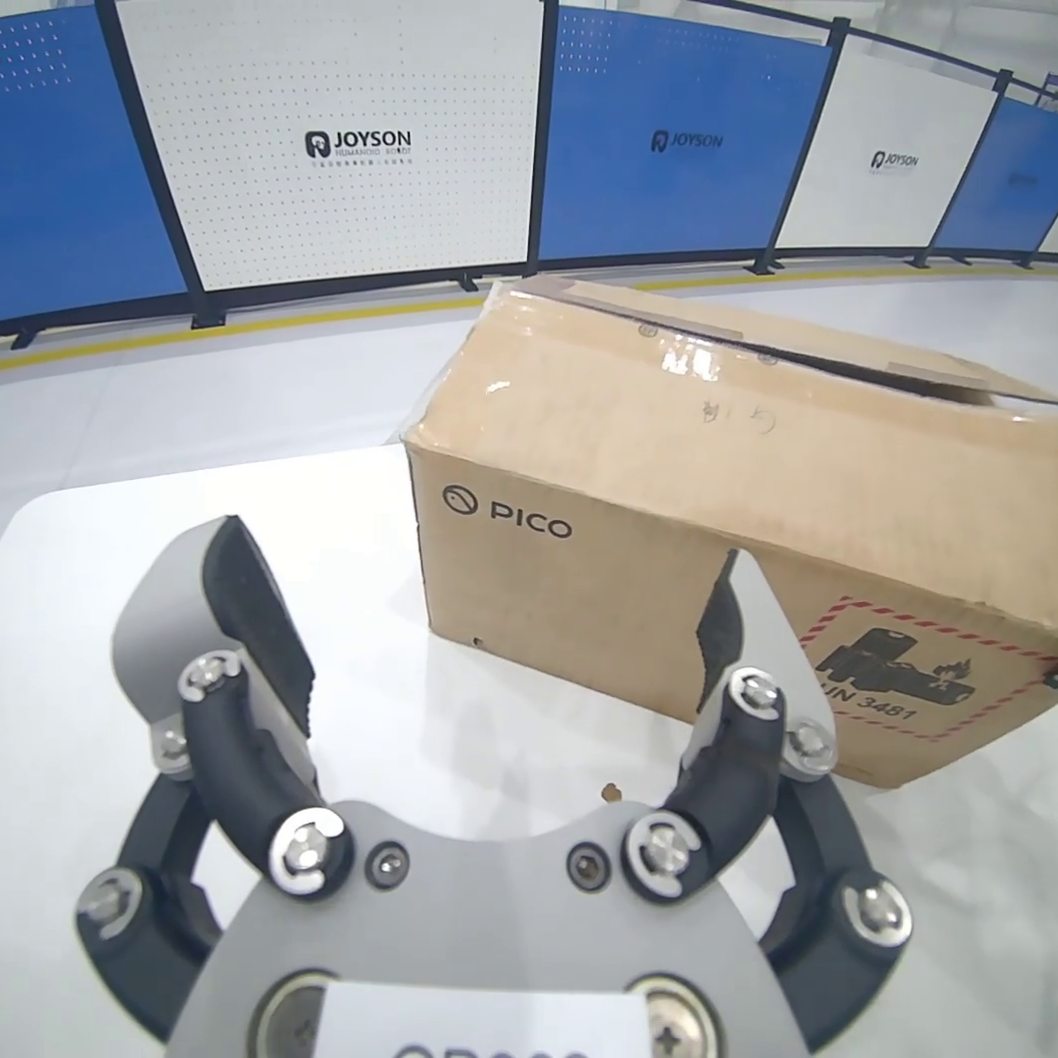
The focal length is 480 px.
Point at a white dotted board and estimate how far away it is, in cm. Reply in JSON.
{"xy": [239, 82], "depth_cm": 155.0}
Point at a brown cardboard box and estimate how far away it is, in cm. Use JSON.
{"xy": [604, 439], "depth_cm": 21.1}
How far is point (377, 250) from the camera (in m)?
2.086
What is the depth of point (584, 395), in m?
0.223
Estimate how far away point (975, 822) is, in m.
0.260
